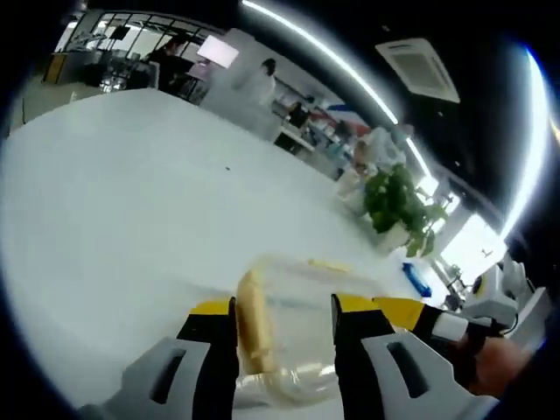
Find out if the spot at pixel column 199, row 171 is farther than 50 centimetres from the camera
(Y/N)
N
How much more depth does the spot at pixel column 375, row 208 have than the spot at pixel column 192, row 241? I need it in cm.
by 44.1 centimetres
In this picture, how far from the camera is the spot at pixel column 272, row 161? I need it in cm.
65.2 centimetres.
